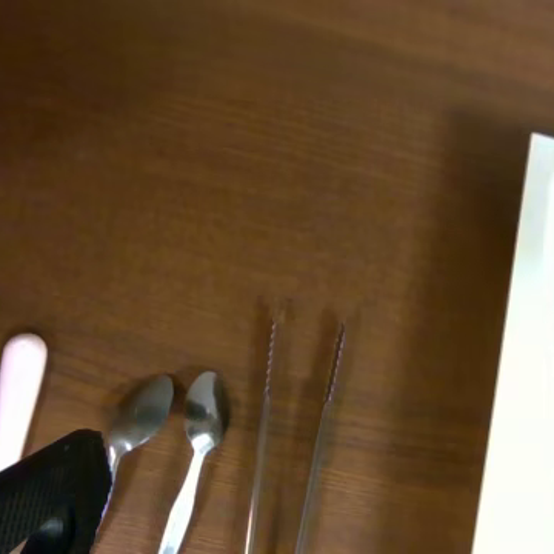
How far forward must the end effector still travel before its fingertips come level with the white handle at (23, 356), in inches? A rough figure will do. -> 6 inches
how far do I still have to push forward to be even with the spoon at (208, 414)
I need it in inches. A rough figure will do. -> 6 inches
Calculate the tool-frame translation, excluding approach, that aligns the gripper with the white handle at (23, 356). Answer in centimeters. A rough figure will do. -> left by 18 centimeters / down by 9 centimeters
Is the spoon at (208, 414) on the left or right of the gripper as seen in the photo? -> left
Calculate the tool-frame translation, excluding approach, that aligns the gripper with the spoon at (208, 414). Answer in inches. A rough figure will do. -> left by 3 inches / down by 5 inches
